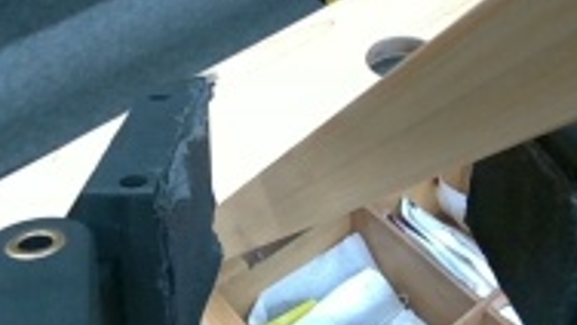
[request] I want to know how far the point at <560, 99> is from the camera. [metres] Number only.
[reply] 0.06
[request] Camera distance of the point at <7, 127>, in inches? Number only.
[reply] 57
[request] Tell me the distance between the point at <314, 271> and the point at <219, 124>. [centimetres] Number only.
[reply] 17
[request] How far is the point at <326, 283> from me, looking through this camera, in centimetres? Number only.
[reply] 27
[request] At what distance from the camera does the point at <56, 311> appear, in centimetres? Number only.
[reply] 6
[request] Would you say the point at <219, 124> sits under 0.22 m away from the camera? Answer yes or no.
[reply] No.
